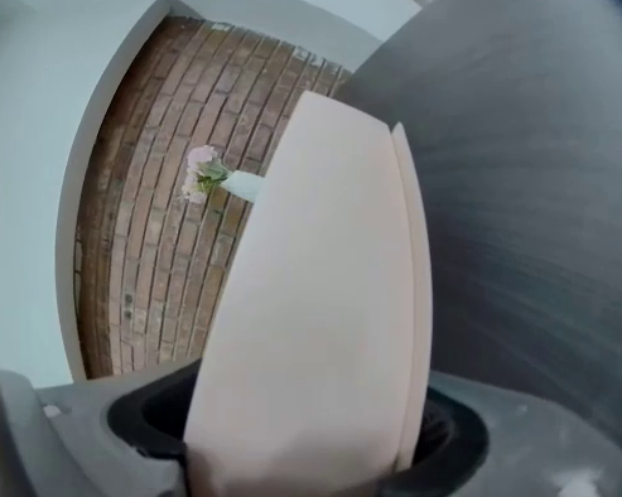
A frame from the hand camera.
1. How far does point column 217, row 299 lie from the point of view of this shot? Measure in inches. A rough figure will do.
about 24in
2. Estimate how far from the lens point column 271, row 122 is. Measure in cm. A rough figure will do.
about 56cm
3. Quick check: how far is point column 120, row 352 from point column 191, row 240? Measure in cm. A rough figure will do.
about 63cm
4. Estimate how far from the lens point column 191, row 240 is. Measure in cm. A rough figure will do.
about 55cm
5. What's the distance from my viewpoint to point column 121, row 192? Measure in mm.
about 441mm
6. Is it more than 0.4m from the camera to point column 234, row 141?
yes
